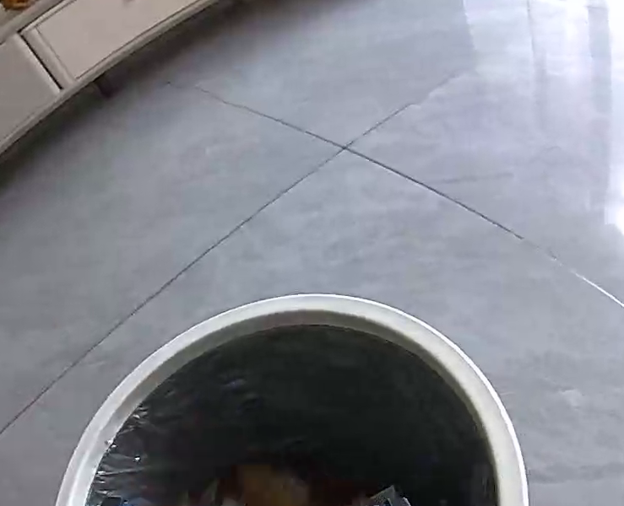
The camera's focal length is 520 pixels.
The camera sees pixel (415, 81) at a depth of 970 millimeters.
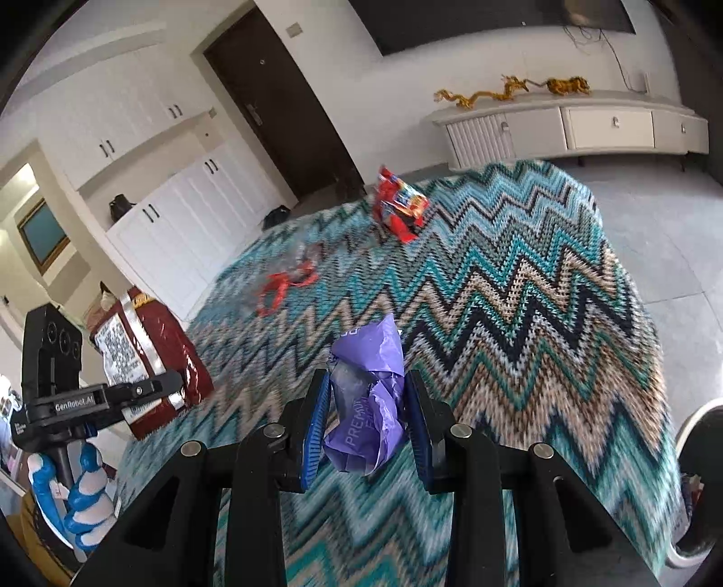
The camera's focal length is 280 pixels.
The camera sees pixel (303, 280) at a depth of 343 millimeters.
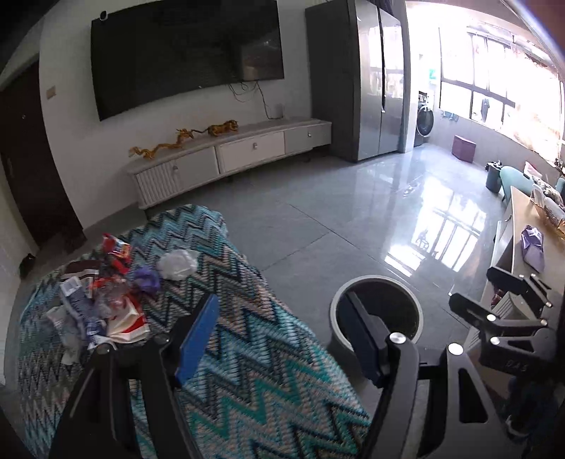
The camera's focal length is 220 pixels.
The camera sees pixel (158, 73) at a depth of 1016 millimeters.
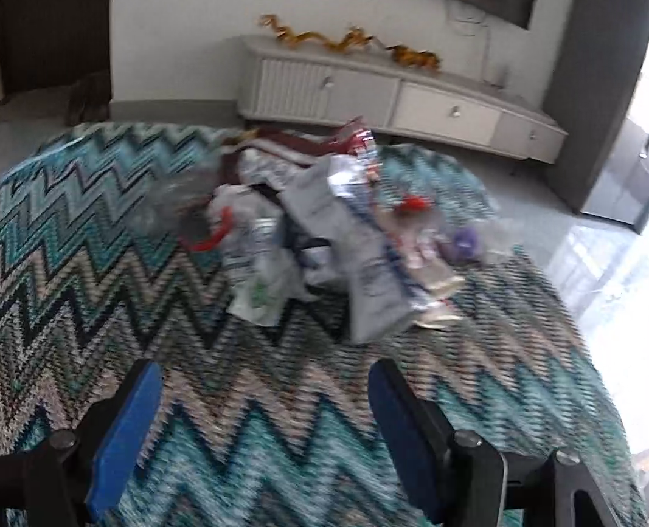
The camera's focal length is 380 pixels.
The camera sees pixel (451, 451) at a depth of 74 millimeters.
